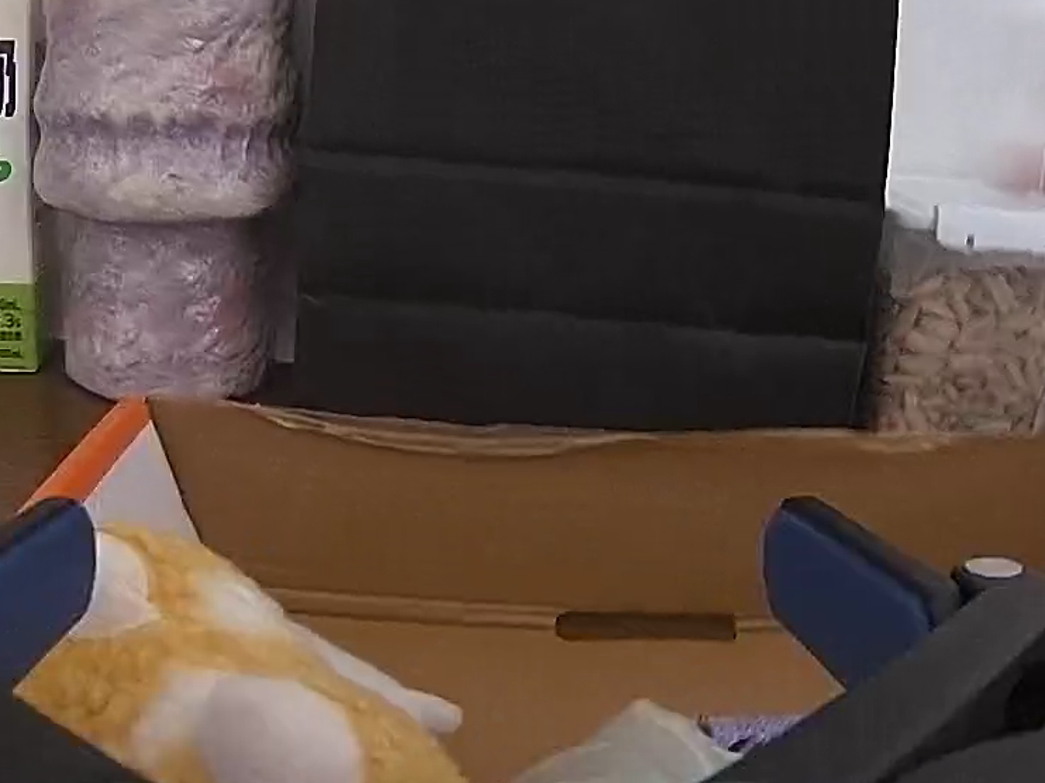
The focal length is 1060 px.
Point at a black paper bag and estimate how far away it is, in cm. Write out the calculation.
Location: (604, 66)
Opposite edges: (313, 31), (892, 104)
Size in pixels = sqrt((892 - 313)**2 + (104 - 31)**2) = 584 px
True size ~ 25.0 cm
Distance from the camera = focal length * true size / size in pixels = 1060 * 25.0 / 584 = 45.4 cm
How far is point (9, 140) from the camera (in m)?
0.496
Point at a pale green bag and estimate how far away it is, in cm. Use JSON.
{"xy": [618, 756], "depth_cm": 17.1}
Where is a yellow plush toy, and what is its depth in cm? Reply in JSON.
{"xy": [231, 693], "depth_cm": 13.6}
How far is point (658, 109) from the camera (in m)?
0.433
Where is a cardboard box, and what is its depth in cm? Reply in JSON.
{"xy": [626, 482], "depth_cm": 30.7}
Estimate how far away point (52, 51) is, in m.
0.462
